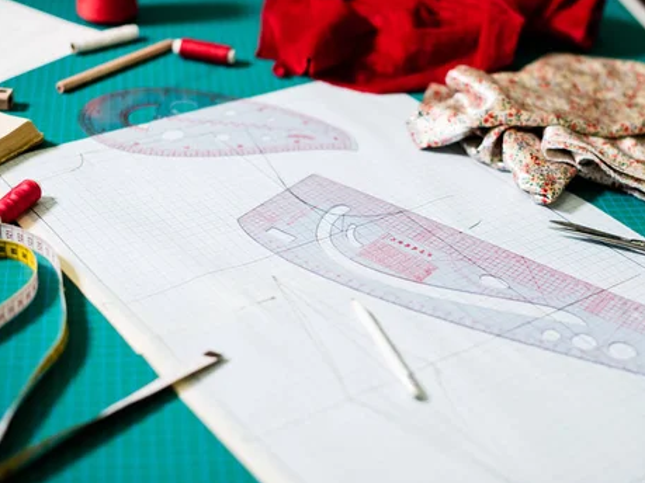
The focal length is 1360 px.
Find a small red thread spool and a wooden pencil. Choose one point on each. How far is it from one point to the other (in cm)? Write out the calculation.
Small red thread spool: pixel (204, 51), depth ≈ 109.5 cm
Wooden pencil: pixel (114, 66), depth ≈ 106.3 cm
Gap across the image ≈ 6.8 cm
Depth gap = 109.5 - 106.3 = 3.2 cm
Straight-line distance = √(gap across the image² + depth gap²) = √(6.8² + 3.2²) = 7.5 cm
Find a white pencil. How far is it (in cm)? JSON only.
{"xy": [388, 351], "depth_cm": 81.1}
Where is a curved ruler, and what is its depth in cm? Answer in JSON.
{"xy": [204, 127], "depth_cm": 100.7}
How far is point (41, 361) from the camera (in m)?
0.782
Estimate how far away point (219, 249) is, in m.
0.880
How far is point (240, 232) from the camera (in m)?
0.896
